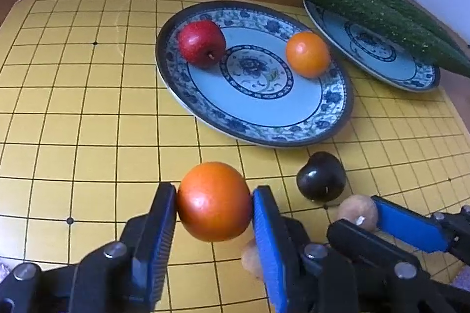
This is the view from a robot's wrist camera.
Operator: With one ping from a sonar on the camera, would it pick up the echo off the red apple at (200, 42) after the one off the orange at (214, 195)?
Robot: yes
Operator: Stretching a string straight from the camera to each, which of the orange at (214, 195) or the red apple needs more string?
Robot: the red apple
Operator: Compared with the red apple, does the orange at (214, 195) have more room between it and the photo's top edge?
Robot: yes
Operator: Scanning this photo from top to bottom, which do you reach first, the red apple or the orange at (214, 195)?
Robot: the red apple
